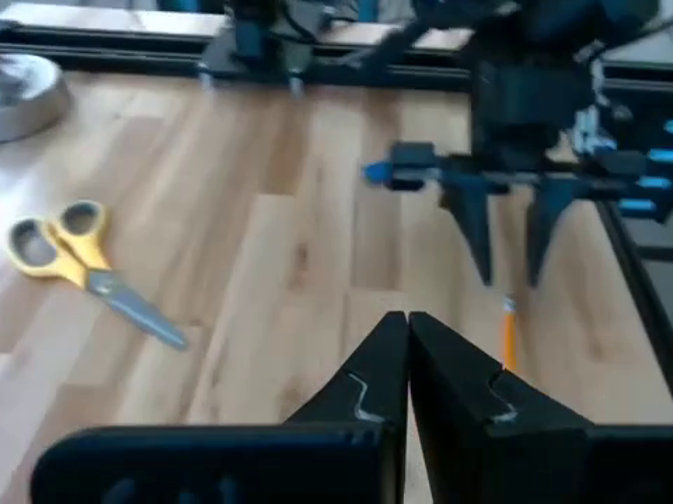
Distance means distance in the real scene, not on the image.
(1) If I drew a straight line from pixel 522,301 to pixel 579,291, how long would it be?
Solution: roughly 5.0 cm
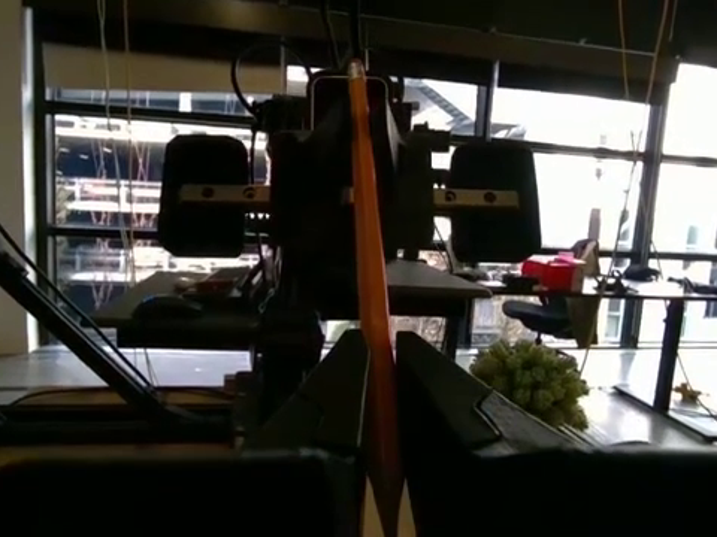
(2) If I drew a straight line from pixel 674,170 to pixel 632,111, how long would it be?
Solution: roughly 61.6 cm
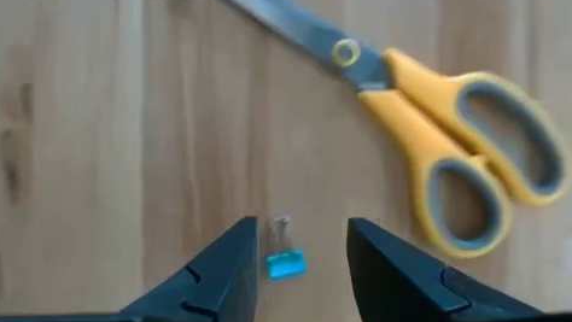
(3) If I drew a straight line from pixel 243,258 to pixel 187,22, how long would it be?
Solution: roughly 12.2 cm
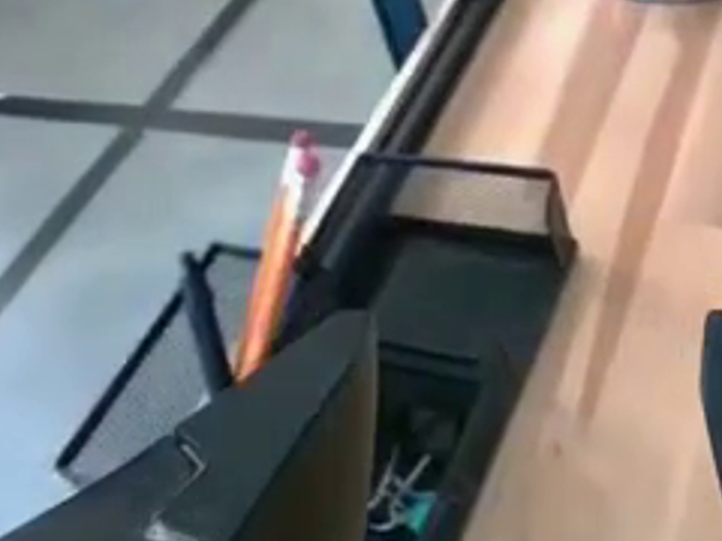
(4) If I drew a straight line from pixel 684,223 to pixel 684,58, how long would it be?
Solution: roughly 12.8 cm
